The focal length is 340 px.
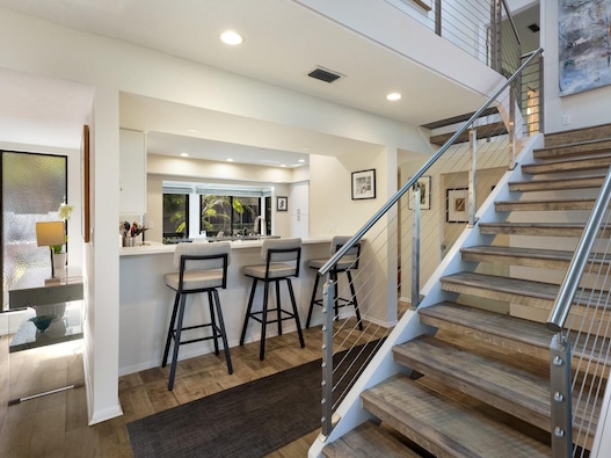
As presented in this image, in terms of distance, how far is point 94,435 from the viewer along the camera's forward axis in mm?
2138

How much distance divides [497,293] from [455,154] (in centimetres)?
305

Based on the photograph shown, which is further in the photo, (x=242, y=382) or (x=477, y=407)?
(x=242, y=382)

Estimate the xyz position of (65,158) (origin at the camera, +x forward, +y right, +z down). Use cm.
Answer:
(429, -287, -86)

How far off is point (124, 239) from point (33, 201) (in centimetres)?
160

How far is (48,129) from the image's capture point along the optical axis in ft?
11.2

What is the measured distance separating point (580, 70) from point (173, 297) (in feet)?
17.0

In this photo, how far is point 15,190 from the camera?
4.05 m

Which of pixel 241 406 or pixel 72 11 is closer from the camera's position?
pixel 72 11

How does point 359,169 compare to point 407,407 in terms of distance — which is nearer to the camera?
point 407,407

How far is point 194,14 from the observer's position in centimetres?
195

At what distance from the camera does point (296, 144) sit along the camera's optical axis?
385 cm

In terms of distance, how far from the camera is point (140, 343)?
2974mm

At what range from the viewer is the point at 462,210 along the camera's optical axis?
5167 mm

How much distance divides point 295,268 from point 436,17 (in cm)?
267

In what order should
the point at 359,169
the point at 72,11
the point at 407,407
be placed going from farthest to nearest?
1. the point at 359,169
2. the point at 72,11
3. the point at 407,407

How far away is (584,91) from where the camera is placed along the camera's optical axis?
3808mm

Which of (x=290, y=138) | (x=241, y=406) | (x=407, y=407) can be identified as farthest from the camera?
(x=290, y=138)

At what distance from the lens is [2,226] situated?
399 cm

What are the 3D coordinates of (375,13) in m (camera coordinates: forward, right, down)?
(2.21, 0.47, -1.44)

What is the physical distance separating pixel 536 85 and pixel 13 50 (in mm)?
5932

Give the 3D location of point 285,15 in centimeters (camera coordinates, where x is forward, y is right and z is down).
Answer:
(194, -11, -123)

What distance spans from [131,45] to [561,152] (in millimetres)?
3539
